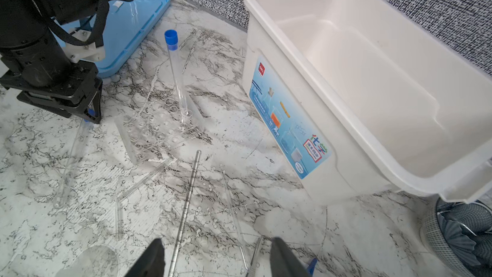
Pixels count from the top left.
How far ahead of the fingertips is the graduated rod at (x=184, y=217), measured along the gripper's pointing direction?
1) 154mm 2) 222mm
1) 154mm
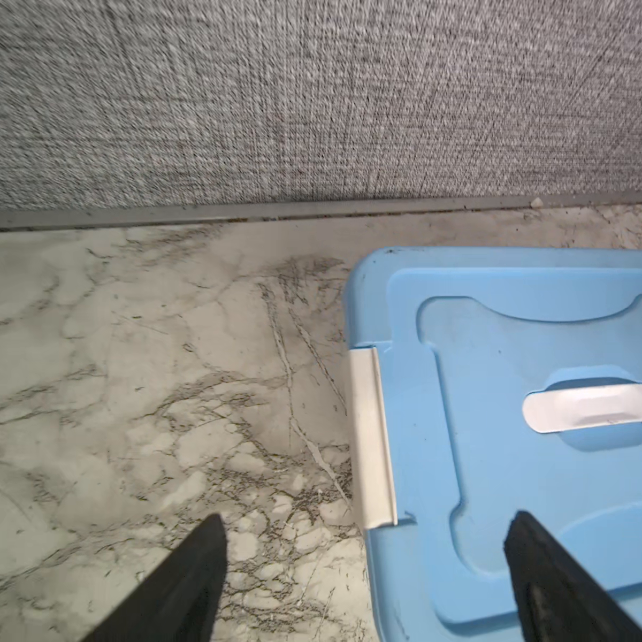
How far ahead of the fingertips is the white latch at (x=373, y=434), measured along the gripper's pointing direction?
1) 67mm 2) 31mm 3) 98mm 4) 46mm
3) 98mm
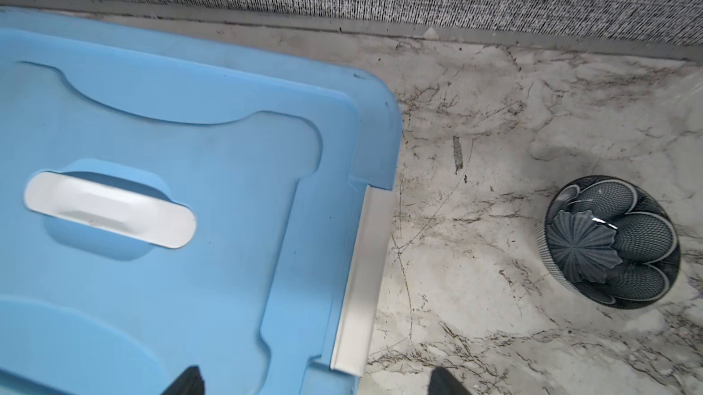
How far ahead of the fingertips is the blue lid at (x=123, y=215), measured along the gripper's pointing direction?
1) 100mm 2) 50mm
1) 100mm
